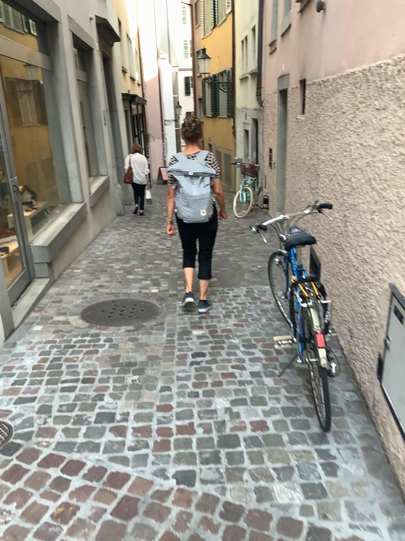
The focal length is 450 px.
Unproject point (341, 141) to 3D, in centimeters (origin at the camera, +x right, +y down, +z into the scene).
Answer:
(92, -80, 294)

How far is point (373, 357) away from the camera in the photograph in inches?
86.8

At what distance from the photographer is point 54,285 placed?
4.54m

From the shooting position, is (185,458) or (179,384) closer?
(185,458)

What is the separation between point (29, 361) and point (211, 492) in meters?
1.62

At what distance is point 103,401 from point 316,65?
3152 millimetres

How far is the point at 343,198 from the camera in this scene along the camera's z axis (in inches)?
115

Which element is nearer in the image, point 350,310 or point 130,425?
point 130,425

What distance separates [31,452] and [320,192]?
2.89 m

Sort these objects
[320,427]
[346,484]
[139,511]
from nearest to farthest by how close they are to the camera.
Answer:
1. [139,511]
2. [346,484]
3. [320,427]

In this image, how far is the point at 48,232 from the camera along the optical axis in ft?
16.3

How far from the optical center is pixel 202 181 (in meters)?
3.52

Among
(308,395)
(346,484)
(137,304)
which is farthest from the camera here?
(137,304)

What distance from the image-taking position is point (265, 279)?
15.1 ft

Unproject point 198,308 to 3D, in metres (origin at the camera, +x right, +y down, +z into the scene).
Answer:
(-0.03, 0.38, 3.88)

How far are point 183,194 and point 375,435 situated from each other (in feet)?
6.99

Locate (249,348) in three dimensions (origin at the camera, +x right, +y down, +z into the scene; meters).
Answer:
(0.33, 0.58, 3.13)

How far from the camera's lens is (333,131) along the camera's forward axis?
319 centimetres

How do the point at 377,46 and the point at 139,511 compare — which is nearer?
the point at 139,511

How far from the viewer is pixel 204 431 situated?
7.32ft

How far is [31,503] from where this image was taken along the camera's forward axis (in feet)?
5.92

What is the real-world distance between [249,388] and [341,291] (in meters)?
0.89

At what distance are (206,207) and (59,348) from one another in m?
1.53
